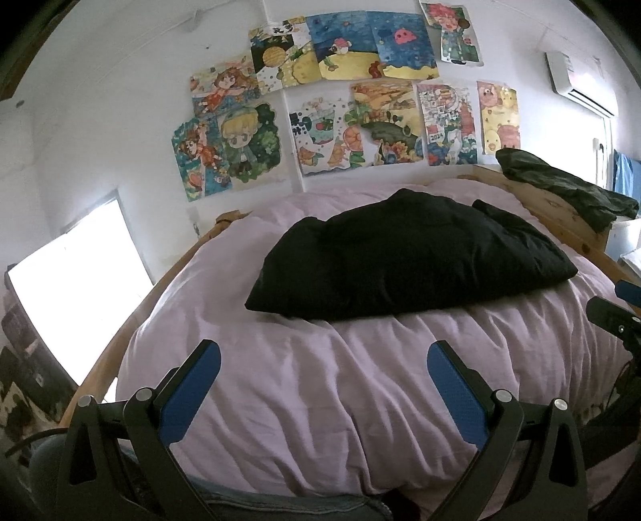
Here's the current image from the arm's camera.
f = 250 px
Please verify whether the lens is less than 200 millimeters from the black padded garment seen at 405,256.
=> No.
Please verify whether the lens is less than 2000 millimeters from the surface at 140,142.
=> Yes.
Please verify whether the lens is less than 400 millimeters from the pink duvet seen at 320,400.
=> Yes.
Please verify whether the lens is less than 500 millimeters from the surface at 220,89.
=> No.
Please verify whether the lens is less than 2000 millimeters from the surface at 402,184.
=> Yes.
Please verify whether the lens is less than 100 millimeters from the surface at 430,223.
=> No.
